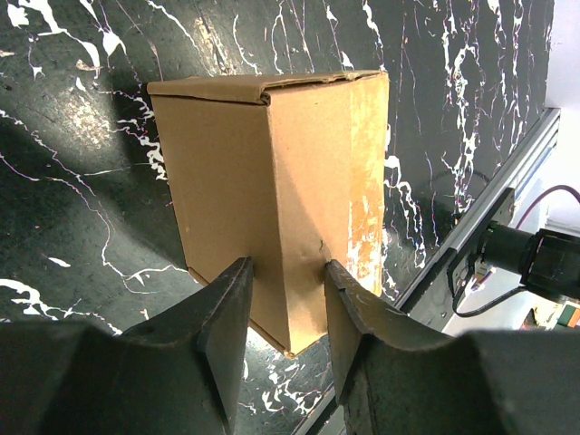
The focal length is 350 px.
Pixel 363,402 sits 7.2 cm from the camera.
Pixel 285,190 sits 12.1 cm from the camera.
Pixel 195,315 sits 8.5 cm from the camera.
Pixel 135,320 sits 20.9 cm from the camera.
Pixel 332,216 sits 14.1 cm from the camera.
